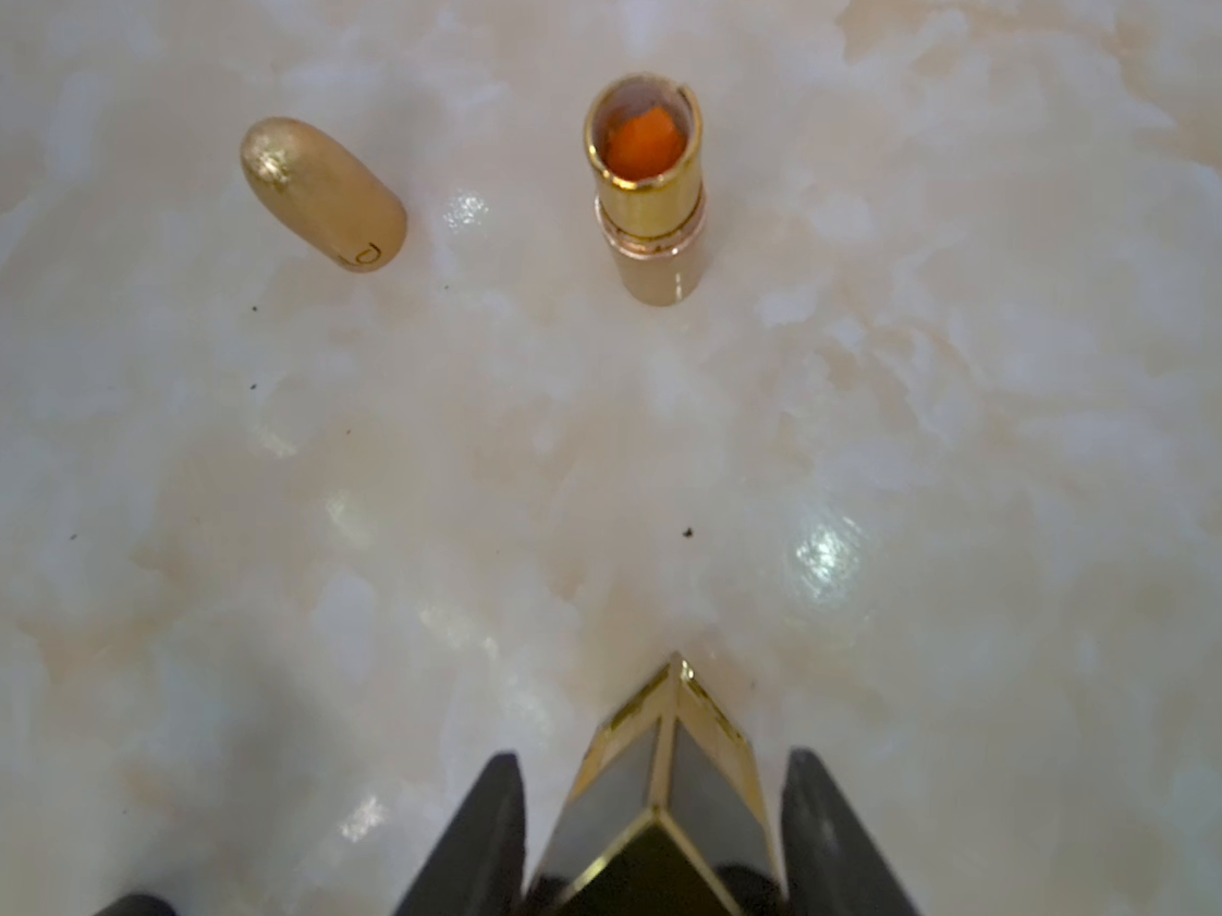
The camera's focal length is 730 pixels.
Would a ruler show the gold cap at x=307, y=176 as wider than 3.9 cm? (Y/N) N
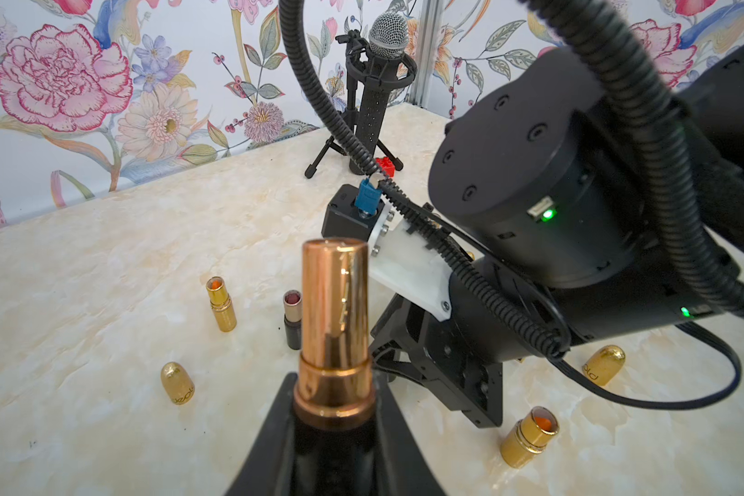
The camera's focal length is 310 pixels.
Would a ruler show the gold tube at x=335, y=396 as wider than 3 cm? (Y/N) N
